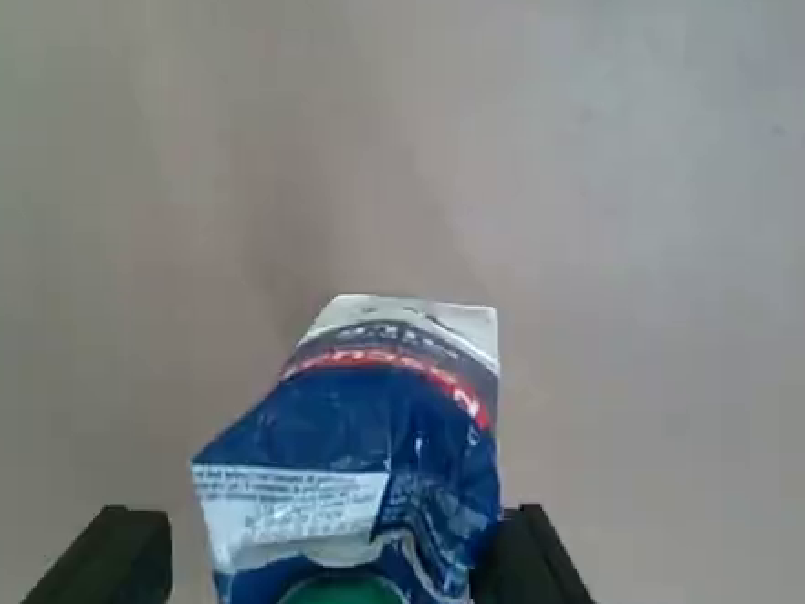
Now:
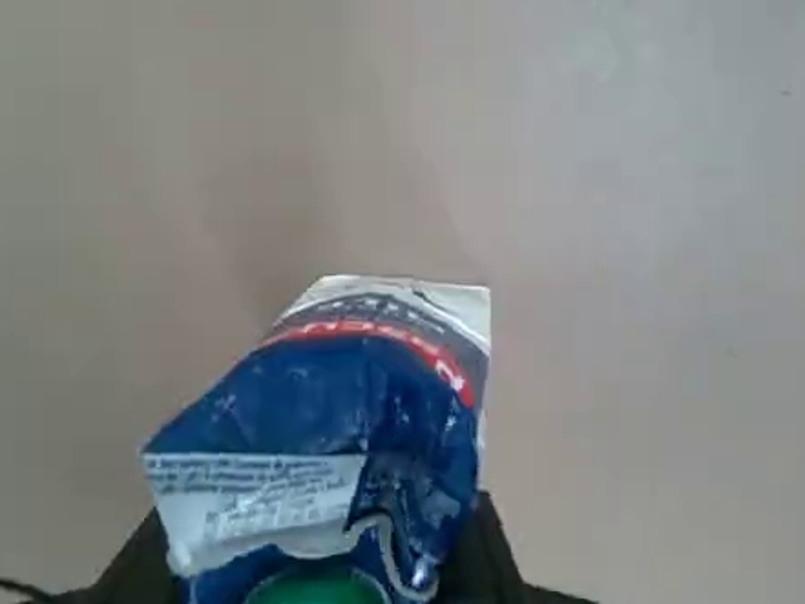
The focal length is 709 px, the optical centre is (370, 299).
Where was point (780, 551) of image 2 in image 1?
[774, 568]
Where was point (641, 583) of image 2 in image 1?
[640, 595]
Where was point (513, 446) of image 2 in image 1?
[519, 461]
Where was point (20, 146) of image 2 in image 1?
[56, 165]
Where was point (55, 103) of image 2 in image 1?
[90, 124]
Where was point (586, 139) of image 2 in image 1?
[595, 170]
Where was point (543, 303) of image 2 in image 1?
[550, 325]
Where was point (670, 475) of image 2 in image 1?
[670, 492]
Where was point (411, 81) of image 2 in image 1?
[429, 111]
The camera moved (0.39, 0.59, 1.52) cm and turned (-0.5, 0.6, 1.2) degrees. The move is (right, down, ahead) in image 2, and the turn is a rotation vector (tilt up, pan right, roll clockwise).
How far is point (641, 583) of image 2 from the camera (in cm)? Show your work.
Same point in image 1: (640, 595)
Lens distortion: small
With the camera's turn undone = (640, 595) rotated by (0.5, -0.6, -1.2) degrees = (637, 581)
Disparity in x = 637 - 641 = -4 px, too small to triangulate
Depth ~ 32.1 cm
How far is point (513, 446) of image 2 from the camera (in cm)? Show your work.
Same point in image 1: (519, 461)
Lens distortion: small
With the camera's turn undone = (519, 461) rotated by (0.5, -0.6, -1.2) degrees = (514, 451)
Disparity in y = 451 - 446 = 5 px, too small to triangulate
Depth ~ 31.7 cm
